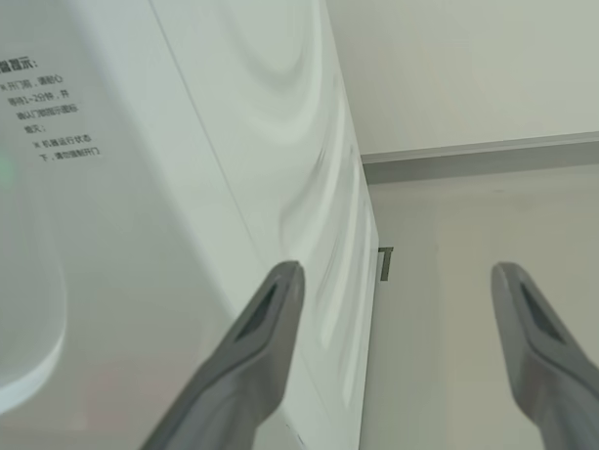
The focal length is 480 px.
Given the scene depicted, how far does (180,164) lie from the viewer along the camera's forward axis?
237mm

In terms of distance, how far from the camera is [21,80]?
0.677 ft

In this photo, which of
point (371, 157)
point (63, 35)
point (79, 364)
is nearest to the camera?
point (63, 35)

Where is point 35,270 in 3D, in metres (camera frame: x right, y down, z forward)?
(-0.148, 0.026, 0.291)

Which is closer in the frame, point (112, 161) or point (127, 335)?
point (112, 161)

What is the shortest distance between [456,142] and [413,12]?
218 mm

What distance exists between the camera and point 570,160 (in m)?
0.83

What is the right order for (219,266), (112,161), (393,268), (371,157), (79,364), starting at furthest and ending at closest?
1. (371,157)
2. (393,268)
3. (79,364)
4. (219,266)
5. (112,161)

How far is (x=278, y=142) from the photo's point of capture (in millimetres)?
366

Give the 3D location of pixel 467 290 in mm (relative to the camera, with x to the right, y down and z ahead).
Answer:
(234, 89, 649)

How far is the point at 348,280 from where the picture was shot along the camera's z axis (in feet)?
1.72

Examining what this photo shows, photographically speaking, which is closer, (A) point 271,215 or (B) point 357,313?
(A) point 271,215

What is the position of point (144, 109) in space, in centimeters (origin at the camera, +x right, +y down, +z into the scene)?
(-6.4, -4.8, 21.6)

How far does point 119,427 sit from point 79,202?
0.641ft

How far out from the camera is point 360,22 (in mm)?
734

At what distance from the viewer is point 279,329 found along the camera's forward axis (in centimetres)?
9.0

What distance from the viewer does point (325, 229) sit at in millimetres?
455

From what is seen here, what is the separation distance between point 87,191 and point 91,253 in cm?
3.8

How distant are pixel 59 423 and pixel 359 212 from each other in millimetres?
407

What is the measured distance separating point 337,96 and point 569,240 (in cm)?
40.2

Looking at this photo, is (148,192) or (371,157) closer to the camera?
(148,192)

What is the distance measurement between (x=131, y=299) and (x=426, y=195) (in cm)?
69.3

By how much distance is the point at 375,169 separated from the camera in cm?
101.0
